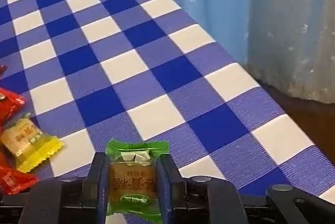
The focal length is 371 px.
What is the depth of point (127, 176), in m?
0.13
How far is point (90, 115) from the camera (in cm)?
24.0
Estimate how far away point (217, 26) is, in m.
1.05
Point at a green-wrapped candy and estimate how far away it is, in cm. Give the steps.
Location: (136, 179)
Edge pixels: (131, 213), (137, 142)
Size in pixels = √((137 − 131)² + (213 − 142)²) = 71 px
Actual size ≈ 2.7 cm
Depth = focal length × actual size ÷ size in pixels = 371 × 2.7 ÷ 71 = 14.1 cm
